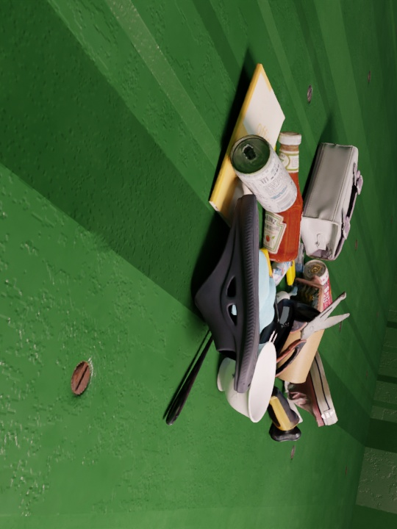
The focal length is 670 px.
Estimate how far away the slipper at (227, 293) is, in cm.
87.5
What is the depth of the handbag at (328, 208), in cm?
136.6
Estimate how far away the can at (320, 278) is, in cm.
142.3
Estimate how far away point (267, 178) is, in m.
0.89
